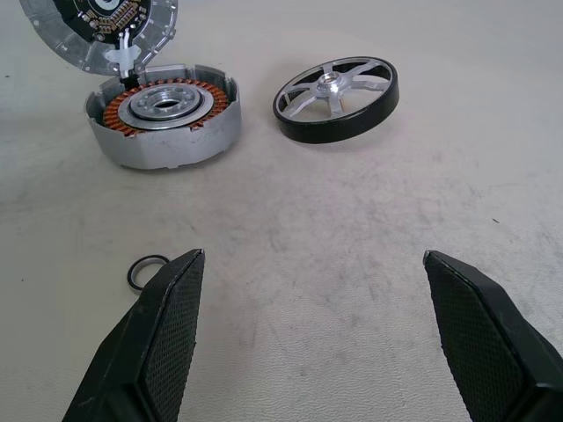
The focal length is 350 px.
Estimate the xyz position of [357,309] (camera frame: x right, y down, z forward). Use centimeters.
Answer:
(3.1, 3.9, 13.6)

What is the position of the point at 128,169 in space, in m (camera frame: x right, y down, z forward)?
(-0.092, -0.025, 0.208)

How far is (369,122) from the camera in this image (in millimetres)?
207

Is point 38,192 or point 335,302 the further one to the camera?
point 38,192

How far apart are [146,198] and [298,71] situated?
18.9 cm

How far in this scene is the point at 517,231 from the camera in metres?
0.165

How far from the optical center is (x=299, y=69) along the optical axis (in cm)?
30.7

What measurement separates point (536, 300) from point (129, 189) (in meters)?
0.201

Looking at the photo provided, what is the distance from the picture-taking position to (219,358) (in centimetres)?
12.2

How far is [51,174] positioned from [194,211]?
0.325ft

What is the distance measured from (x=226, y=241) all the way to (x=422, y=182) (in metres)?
0.114

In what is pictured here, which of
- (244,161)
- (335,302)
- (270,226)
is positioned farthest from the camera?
(244,161)

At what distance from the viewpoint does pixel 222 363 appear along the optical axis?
121 mm

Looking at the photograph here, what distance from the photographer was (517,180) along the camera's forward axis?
0.632 feet

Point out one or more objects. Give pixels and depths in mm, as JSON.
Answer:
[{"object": "motor housing", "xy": [164, 122], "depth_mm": 201}, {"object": "spoked rotor", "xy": [336, 98], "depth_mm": 223}]

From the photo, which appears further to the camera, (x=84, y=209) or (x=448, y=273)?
(x=84, y=209)

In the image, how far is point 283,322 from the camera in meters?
0.133

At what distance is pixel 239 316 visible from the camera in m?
0.135
